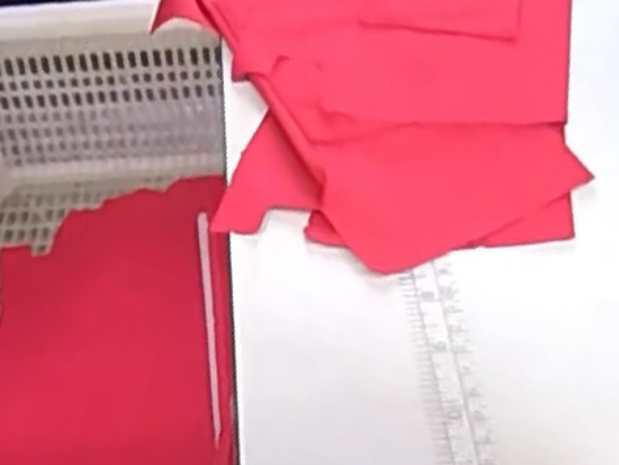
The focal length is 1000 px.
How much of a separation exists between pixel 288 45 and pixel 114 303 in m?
0.277

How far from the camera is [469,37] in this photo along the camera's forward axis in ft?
1.659

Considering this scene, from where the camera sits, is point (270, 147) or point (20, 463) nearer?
point (270, 147)

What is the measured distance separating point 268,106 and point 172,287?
260 millimetres

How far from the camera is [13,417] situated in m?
0.632

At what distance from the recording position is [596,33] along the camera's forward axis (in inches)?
21.81

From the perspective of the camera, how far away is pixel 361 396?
0.358 metres

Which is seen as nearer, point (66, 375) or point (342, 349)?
point (342, 349)

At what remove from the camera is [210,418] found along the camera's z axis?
1.940 ft

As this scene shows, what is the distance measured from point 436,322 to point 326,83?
14.8 centimetres

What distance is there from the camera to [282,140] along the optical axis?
45.2cm

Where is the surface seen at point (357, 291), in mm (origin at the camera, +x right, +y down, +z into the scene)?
(19, 23, 394)

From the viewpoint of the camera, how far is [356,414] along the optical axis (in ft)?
1.155

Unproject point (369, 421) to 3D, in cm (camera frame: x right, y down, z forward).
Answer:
(2.1, 6.6, 35.0)

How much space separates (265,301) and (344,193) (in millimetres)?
64

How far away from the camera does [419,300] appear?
386 mm

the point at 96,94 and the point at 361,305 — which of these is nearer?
the point at 361,305

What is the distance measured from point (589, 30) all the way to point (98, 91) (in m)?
0.389

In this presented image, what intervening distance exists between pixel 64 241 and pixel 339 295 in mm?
417

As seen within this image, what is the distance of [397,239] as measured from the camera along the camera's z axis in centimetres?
40.7

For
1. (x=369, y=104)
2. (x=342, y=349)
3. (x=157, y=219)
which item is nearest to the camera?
(x=342, y=349)

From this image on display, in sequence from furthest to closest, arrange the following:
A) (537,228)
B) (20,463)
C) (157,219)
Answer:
(157,219) > (20,463) > (537,228)

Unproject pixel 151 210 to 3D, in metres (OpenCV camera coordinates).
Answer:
(-0.120, -0.017, 0.759)
